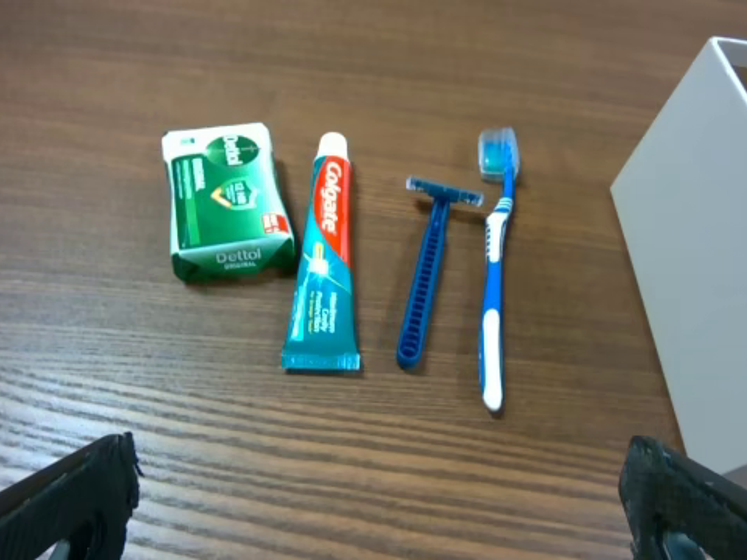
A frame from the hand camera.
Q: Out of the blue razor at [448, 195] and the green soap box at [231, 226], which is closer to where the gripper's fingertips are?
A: The green soap box
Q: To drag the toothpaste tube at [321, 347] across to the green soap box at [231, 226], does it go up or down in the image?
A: Up
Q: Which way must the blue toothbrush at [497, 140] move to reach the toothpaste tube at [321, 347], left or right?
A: Left
